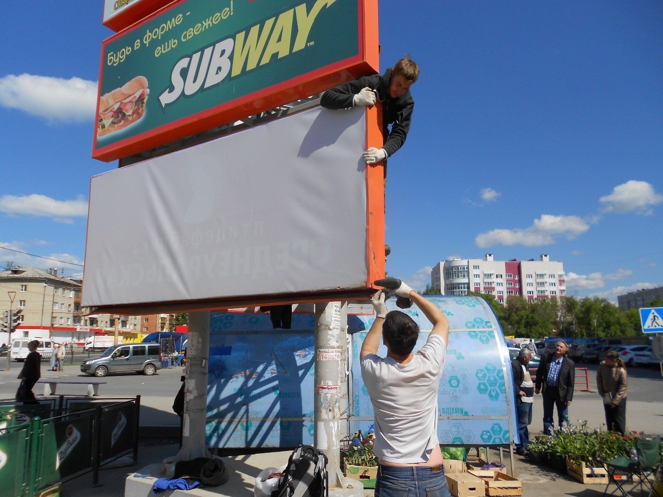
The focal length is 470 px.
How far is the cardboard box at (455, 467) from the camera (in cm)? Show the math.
Opposite edges: (444, 466), (466, 464)
True span: about 34.6 cm
Span in the image = sqrt((466 - 444)^2 + (466 - 464)^2) = 22 px
Distance = focal length * true span / span in the image = 470 * 34.6 / 22 = 739.2 cm
